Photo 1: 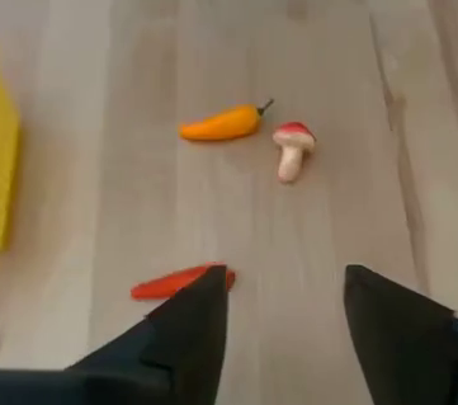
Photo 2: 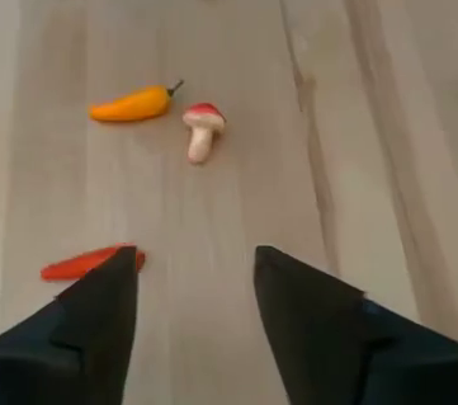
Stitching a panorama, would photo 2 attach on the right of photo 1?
yes
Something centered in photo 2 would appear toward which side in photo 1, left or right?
right
